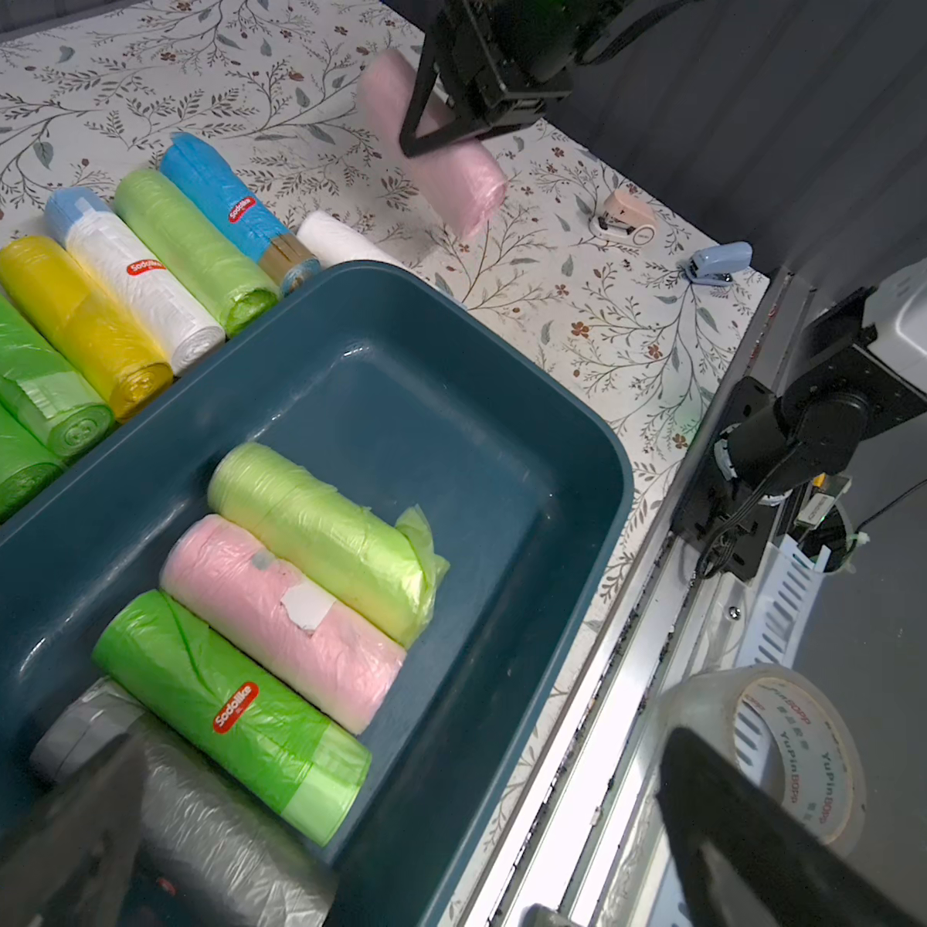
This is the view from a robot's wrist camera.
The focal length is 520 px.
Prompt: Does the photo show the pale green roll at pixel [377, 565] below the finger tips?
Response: no

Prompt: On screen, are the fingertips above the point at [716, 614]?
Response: no

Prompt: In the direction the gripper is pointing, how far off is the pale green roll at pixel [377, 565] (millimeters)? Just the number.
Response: 167

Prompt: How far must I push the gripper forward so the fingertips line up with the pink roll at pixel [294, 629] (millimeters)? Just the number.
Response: 136

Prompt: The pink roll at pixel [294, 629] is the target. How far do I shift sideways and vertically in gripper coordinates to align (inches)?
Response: 2 to the left, 4 down

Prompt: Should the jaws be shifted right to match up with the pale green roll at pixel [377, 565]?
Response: no

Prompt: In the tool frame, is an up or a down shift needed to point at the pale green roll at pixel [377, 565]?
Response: down

